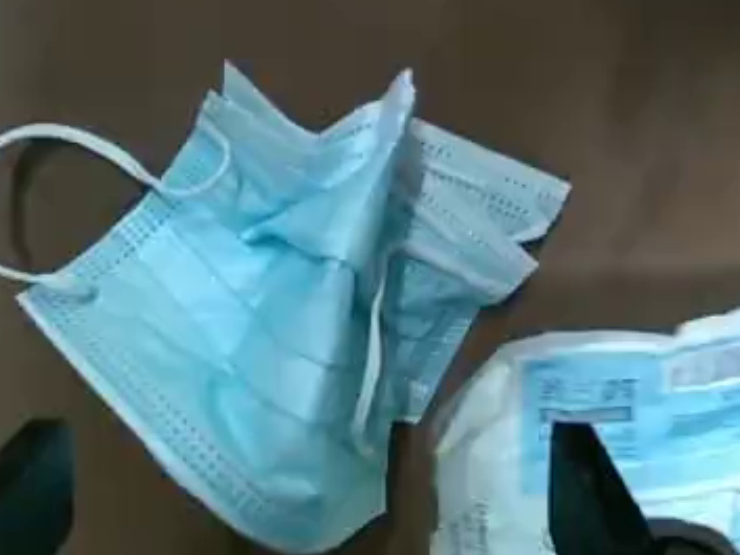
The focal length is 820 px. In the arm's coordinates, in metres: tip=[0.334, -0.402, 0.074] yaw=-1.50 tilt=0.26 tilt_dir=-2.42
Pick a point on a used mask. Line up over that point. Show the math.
Used mask: pixel (294, 308)
Spot straight below the gripper: (305, 373)
Gap right in the picture ~ -0.001 m
Gap up in the picture ~ 0.009 m
Picture right, in the arm's axes = (cos(yaw), sin(yaw)) = (cos(-1.50), sin(-1.50)) = (0.071, -0.997)
Picture up, in the arm's axes = (-sin(yaw), cos(yaw)) = (0.997, 0.071)
Move = gap right * picture right + gap up * picture up = -0.001 * (0.071, -0.997) + 0.009 * (0.997, 0.071) = (0.009, 0.002) m
Goal = tip + move = (0.334, -0.402) + (0.009, 0.002) = (0.343, -0.400) m
Distance to move = sqrt(0.009**2 + 0.002**2) = 0.009 m
Lined up to begin with (within 0.02 m)? 0.009 < 0.02, so yes
